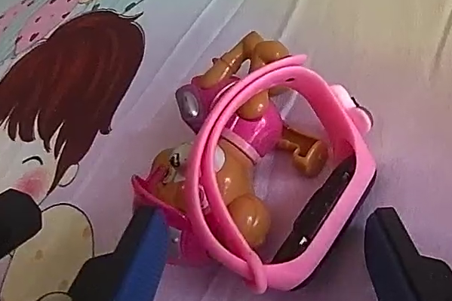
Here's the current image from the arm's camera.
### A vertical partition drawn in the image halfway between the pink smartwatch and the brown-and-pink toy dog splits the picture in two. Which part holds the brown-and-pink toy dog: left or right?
Left

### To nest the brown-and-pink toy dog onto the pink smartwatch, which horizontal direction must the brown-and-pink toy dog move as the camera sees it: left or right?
Right

